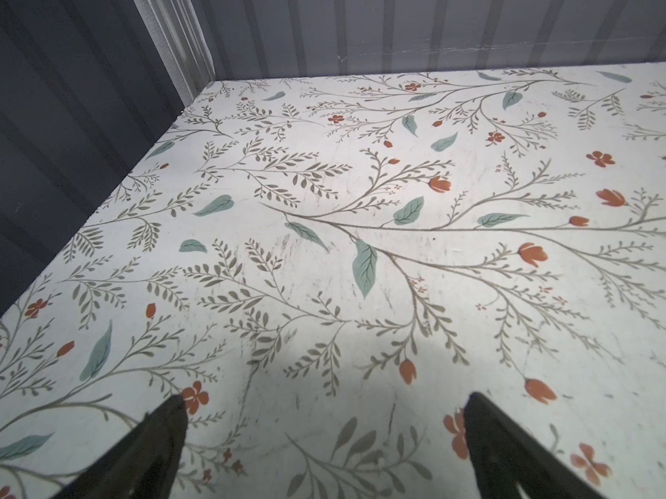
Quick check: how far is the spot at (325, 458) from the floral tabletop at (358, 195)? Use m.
0.155 metres

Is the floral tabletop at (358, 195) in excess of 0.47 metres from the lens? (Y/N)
N

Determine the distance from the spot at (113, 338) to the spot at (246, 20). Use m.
0.375 metres

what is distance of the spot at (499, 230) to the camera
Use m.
0.181 metres

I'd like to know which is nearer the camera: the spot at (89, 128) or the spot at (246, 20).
the spot at (89, 128)

